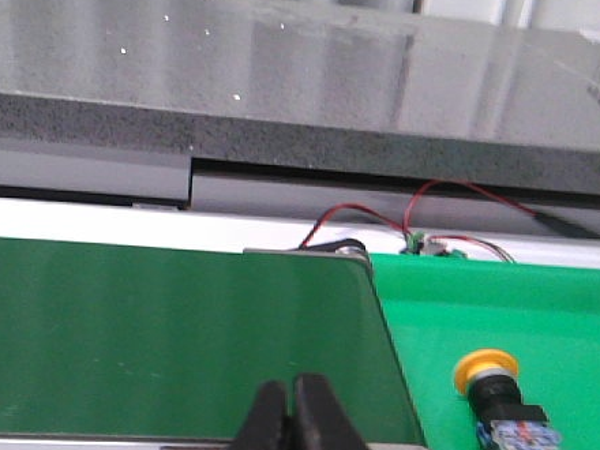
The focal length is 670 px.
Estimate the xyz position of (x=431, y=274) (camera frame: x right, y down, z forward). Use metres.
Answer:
(0.095, 0.036, 0.488)

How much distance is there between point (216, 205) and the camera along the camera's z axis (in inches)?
22.92

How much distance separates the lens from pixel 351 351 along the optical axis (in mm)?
327

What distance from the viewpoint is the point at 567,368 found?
446 millimetres

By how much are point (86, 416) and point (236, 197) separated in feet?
1.086

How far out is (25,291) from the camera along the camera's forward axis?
1.097 feet

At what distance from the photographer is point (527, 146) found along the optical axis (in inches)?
22.21

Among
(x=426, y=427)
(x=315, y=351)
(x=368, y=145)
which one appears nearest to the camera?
(x=315, y=351)

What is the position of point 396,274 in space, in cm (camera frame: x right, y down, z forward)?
(7.0, 3.6, 48.6)

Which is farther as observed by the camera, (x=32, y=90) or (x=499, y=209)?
(x=499, y=209)

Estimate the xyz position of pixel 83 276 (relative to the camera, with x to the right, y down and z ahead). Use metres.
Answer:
(-0.114, 0.027, 0.352)

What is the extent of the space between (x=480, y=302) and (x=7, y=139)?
38.8cm

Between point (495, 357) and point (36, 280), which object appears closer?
point (36, 280)

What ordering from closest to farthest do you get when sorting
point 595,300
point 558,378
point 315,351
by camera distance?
point 315,351, point 558,378, point 595,300

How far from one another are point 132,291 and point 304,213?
26.5 centimetres

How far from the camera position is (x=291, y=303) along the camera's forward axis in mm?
355

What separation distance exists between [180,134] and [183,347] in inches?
10.16

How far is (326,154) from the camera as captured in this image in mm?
551

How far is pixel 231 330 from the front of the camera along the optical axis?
328 mm

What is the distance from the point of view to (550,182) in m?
0.581

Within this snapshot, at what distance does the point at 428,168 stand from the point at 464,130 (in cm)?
4.9

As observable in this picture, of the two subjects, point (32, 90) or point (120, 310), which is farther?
point (32, 90)

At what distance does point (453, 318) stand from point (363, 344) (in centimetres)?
16.8
